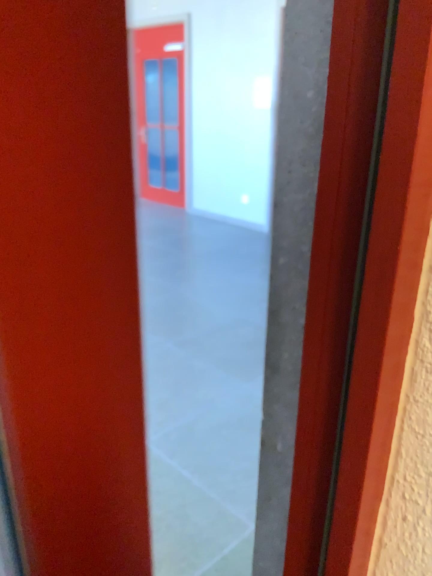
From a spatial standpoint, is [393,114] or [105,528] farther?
[105,528]

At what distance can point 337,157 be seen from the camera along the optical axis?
0.25 metres

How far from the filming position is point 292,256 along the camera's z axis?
43cm

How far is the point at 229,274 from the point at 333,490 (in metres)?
4.19

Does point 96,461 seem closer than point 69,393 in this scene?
No

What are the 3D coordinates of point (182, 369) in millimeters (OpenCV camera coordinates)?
(-195, 517, 2908)

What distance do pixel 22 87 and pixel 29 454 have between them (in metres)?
0.23

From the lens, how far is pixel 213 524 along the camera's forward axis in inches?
72.8

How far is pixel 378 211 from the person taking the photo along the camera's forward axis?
232mm

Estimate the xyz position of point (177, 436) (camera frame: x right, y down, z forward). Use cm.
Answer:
(-18, 73, 231)

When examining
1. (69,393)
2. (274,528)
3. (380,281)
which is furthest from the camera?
(274,528)

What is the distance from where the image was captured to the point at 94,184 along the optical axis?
0.31 m

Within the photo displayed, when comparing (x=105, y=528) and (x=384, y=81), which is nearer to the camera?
(x=384, y=81)

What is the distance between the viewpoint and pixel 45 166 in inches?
10.9

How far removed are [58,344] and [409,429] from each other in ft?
0.73

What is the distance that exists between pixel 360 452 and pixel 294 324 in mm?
182

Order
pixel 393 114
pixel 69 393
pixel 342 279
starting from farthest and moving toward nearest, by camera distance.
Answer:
pixel 69 393 → pixel 342 279 → pixel 393 114

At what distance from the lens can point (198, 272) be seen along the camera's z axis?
461cm

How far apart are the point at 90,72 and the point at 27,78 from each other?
0.04 m

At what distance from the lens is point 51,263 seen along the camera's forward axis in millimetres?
299

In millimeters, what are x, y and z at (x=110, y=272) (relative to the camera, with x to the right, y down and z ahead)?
(-73, -7, 340)

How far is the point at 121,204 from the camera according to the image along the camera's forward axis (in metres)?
0.32

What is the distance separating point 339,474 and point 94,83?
0.88 ft
